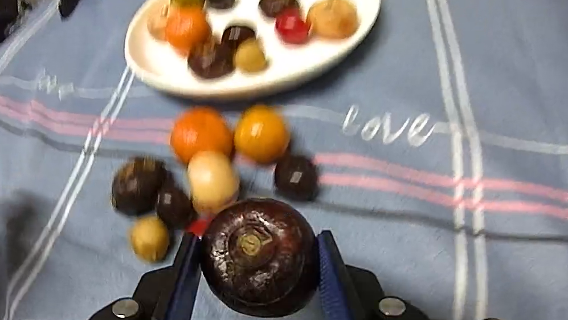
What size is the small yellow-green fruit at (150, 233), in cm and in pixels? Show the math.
Real size ≈ 3.0 cm
Endpoints: (150, 215), (150, 262)
Size in pixels = 262 - 215 = 47 px
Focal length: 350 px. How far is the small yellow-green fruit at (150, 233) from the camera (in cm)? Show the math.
Distance = focal length * real size / size in pixels = 350 * 3.0 / 47 = 22.3 cm
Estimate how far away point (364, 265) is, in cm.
19.0
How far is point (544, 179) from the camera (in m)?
0.179
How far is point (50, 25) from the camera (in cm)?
47.8
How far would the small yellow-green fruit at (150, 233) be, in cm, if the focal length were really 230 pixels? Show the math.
Distance = focal length * real size / size in pixels = 230 * 3.0 / 47 = 14.7 cm
